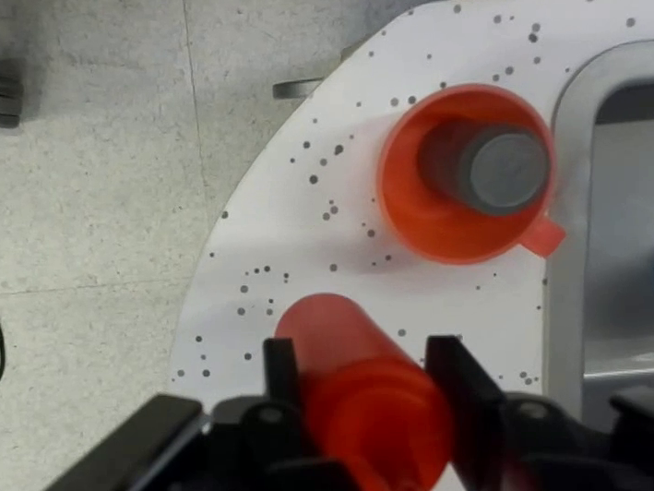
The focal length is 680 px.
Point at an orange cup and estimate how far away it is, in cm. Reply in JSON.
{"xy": [436, 224], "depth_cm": 22.3}
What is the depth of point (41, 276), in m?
0.852
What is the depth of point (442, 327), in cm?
27.6
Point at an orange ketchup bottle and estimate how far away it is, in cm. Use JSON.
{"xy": [378, 418], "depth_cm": 13.6}
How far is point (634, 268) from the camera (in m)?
0.333
